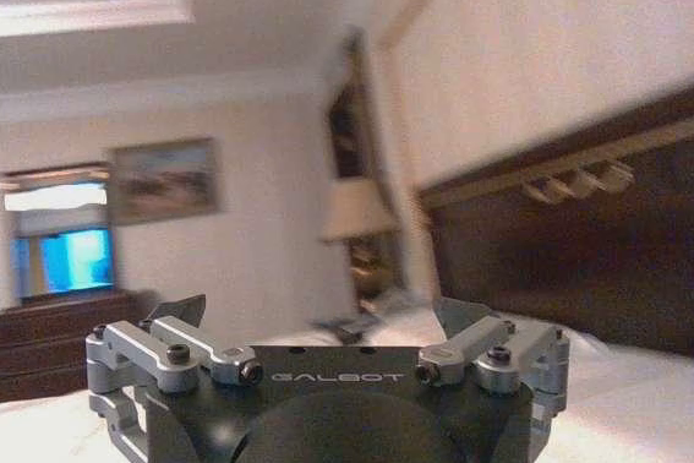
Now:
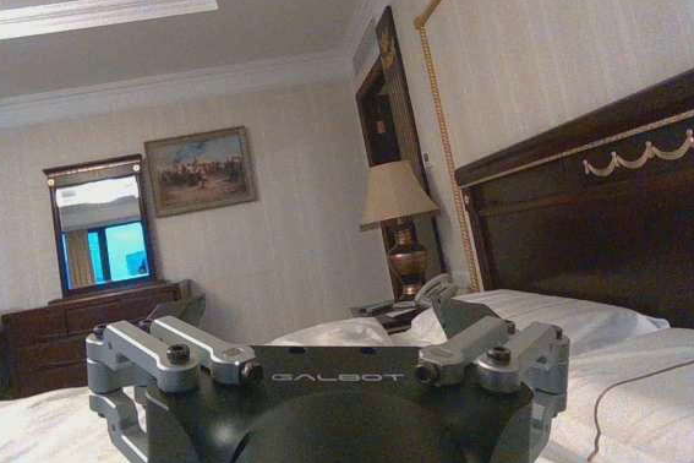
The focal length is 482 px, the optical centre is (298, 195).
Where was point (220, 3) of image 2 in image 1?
[193, 14]
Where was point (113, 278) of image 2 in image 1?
[70, 287]
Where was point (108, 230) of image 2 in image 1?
[67, 237]
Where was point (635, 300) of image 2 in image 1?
[574, 319]
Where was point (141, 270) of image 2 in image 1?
[101, 278]
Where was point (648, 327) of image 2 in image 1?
[584, 346]
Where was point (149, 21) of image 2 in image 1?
[119, 28]
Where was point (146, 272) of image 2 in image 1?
[107, 281]
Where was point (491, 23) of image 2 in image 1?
[451, 52]
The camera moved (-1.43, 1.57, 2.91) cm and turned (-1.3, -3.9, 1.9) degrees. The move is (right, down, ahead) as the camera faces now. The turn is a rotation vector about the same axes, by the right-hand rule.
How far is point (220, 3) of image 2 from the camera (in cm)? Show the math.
Match in image 1: (193, 14)
Lens distortion: small
Without the rotation = (193, 14) rotated by (1.3, 3.9, -1.9) degrees = (220, 7)
Shift in y = 7 - 3 = 4 px, too small to triangulate
Depth ≈ 288.3 cm
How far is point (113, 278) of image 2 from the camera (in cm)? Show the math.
Match in image 1: (70, 287)
Lens distortion: small
Without the rotation = (70, 287) rotated by (1.3, 3.9, -1.9) degrees = (113, 280)
Shift in y = 280 - 278 = 2 px, too small to triangulate
Depth ≈ 354.9 cm
